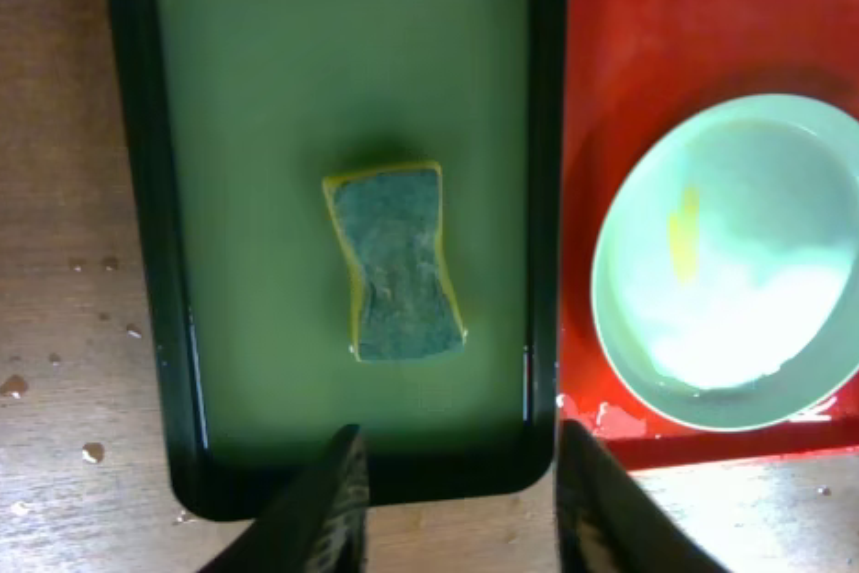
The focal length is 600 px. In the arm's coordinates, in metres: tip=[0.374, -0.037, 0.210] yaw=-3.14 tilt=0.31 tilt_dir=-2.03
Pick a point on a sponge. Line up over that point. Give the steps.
Sponge: pixel (384, 202)
Going straight down, the gripper lands at: (410, 242)
Gap right in the picture ~ -0.012 m
Gap up in the picture ~ 0.019 m
Picture right, in the arm's axes = (cos(yaw), sin(yaw)) = (cos(-3.14), sin(-3.14)) = (-1.000, -0.002)
Picture up, in the arm's axes = (-sin(yaw), cos(yaw)) = (0.002, -1.000)
Move = gap right * picture right + gap up * picture up = -0.012 * (-1.000, -0.002) + 0.019 * (0.002, -1.000) = (0.012, -0.019) m
Target = tip + move = (0.374, -0.037) + (0.012, -0.019) = (0.386, -0.056) m
Distance to move = sqrt(0.012**2 + (-0.019)**2) = 0.022 m
Lined up before the move (within 0.02 m)? 0.022 >= 0.02, so no
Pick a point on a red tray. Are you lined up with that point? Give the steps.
Red tray: pixel (735, 4)
Going straight down, the gripper lands at: (410, 242)
Gap right in the picture ~ 0.170 m
Gap up in the picture ~ 0.120 m
Picture right, in the arm's axes = (cos(yaw), sin(yaw)) = (cos(-3.14), sin(-3.14)) = (-1.000, -0.002)
Picture up, in the arm's axes = (-sin(yaw), cos(yaw)) = (0.002, -1.000)
Move = gap right * picture right + gap up * picture up = 0.170 * (-1.000, -0.002) + 0.120 * (0.002, -1.000) = (-0.170, -0.120) m
Target = tip + move = (0.374, -0.037) + (-0.170, -0.120) = (0.204, -0.157) m
Distance to move = sqrt((-0.170)**2 + (-0.120)**2) = 0.208 m
Lined up (within 0.02 m)? 0.208 >= 0.02, so no
